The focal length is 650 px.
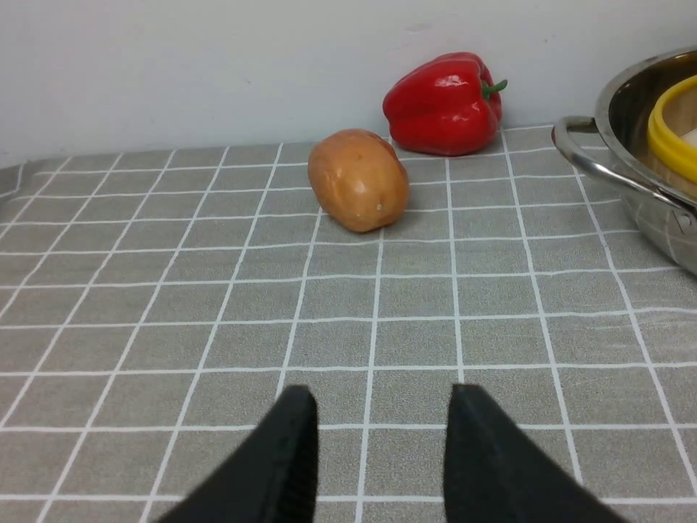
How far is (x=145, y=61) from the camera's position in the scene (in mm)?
541

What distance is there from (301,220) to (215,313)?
0.347ft

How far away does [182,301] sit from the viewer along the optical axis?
16.02 inches

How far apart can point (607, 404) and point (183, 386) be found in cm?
21.4

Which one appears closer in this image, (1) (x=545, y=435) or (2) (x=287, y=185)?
(1) (x=545, y=435)

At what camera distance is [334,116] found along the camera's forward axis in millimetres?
563

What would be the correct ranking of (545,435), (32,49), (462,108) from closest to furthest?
(545,435)
(462,108)
(32,49)

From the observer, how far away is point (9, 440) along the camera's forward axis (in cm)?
32.8

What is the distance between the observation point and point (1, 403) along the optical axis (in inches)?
13.79

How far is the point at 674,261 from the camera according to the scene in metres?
0.367

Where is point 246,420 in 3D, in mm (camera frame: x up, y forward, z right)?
(-79, 324, -50)

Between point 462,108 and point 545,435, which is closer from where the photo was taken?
point 545,435

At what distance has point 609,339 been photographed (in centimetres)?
34.3

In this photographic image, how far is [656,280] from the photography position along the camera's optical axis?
0.376 meters

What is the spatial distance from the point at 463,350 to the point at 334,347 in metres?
0.070

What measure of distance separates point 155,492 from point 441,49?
1.278 ft

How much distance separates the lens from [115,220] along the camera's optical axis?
19.38 inches

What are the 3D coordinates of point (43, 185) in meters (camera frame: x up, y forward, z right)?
(0.062, 0.549, -0.249)

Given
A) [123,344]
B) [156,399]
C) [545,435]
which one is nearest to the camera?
[545,435]

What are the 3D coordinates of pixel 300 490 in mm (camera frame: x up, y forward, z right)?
(-33, 93, -7)

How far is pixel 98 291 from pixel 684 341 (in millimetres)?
344

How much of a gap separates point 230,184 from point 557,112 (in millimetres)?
279

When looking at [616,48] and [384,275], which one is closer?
[384,275]
